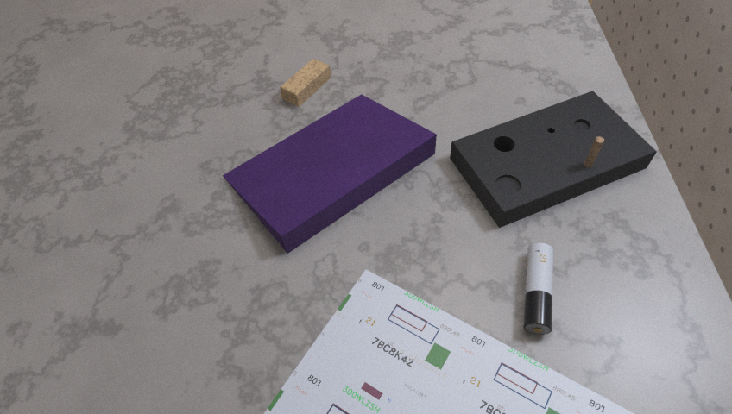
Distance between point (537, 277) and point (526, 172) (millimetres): 94 millimeters
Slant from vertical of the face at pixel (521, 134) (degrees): 90 deg
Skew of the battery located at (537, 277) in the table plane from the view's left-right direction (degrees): 77 deg
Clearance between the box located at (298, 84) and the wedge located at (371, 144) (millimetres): 26 millimeters
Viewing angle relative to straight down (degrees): 36 deg
